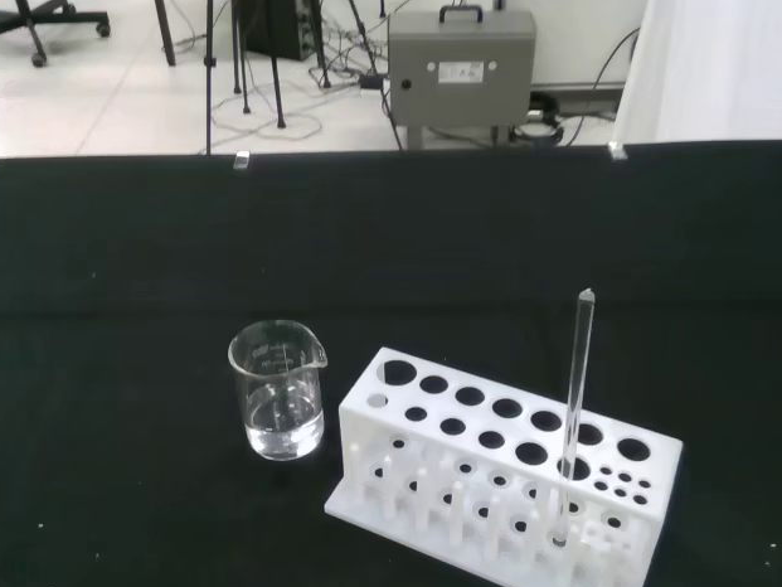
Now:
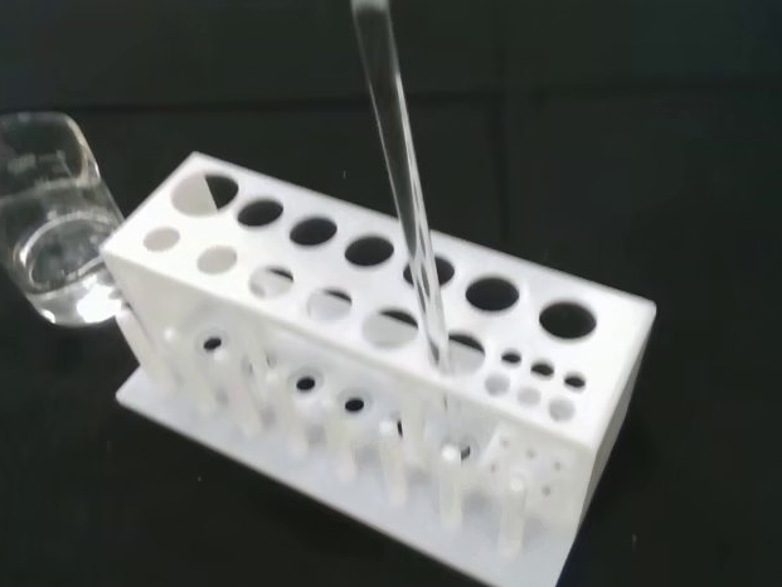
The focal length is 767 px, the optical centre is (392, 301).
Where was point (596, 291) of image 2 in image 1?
[646, 433]
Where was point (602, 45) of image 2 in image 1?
[607, 275]
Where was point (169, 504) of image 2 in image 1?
[373, 576]
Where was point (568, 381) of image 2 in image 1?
[641, 483]
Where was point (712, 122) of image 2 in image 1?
[688, 329]
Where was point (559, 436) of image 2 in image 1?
[641, 513]
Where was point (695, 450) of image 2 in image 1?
[707, 539]
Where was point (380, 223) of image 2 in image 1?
[509, 391]
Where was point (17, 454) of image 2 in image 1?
[261, 545]
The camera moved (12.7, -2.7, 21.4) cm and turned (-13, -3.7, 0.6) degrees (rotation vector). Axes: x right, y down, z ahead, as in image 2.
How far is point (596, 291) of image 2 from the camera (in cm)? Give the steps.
Same point in image 1: (646, 433)
Lens distortion: small
With the camera's turn undone = (646, 433) rotated by (13, 3.7, -0.6) degrees = (699, 256)
Disparity in x = 699 − 596 = 103 px
Pixels from centre = 699 − 392 = 307 px
Depth = (focal length × move right − pixels from centre × move ahead) / disparity = (767 × 12.7 − 307 × 21.4) / 103 = (9740.9 − 6569.8) / 103 = 3171.1 / 103 = 30.8 cm
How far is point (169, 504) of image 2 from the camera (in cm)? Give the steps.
Same point in image 1: (373, 576)
Lens distortion: small
With the camera's turn undone = (373, 576) rotated by (13, 3.7, -0.6) degrees = (424, 391)
Disparity in x = 424 − 169 = 255 px
Pixels from centre = 424 − 392 = 32 px
Depth = (focal length × move right − pixels from centre × move ahead) / disparity = (767 × 12.7 − 32 × 21.4) / 255 = (9740.9 − 684.8) / 255 = 9056.1 / 255 = 35.5 cm
